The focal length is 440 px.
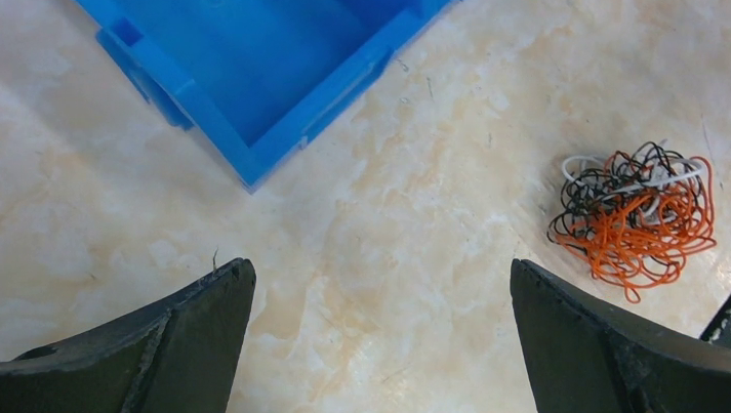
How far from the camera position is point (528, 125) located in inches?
12.94

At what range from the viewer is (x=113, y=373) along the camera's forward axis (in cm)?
7.4

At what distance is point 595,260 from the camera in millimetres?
293

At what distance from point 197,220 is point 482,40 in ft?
0.78

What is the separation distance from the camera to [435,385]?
292 mm

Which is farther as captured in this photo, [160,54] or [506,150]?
[506,150]

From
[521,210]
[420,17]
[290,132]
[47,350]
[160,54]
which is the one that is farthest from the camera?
[521,210]

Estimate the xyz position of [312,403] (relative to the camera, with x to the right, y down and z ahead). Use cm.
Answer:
(-3.3, 12.3, 27.5)

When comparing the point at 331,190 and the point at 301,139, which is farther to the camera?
the point at 331,190

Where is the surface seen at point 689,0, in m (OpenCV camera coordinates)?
(0.282, -0.179, 0.374)

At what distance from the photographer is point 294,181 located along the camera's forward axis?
0.952 feet

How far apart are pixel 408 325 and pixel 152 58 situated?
0.21m

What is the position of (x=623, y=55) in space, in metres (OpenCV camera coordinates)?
(0.211, -0.123, 0.354)

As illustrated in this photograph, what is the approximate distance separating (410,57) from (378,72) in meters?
0.06

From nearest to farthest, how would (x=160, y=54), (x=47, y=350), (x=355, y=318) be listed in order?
(x=47, y=350) < (x=160, y=54) < (x=355, y=318)

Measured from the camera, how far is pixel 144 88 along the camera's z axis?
195mm

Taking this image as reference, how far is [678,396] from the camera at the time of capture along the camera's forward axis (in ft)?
0.20

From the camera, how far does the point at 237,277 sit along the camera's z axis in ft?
0.44

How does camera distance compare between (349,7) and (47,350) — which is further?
(349,7)

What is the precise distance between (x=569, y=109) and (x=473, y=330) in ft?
0.61

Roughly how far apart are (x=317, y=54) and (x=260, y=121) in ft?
0.20

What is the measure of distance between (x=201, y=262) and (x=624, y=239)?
0.886 feet

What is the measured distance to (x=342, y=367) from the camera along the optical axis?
282 mm
